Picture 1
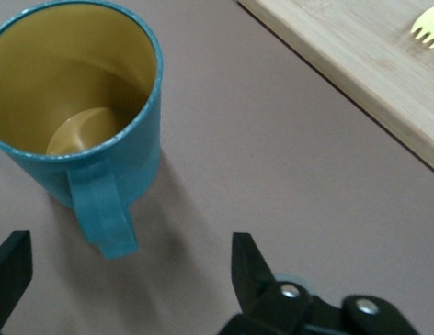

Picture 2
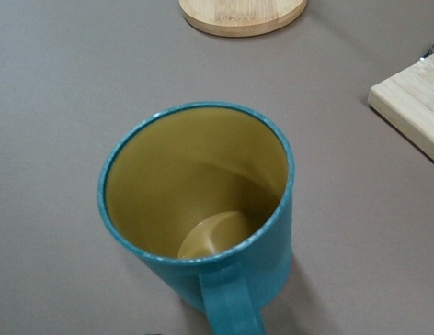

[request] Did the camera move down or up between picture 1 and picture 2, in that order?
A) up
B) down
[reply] A
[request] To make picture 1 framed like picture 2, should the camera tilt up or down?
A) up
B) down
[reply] A
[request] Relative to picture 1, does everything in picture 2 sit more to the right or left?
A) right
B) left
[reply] A
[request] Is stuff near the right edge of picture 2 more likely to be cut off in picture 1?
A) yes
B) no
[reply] B
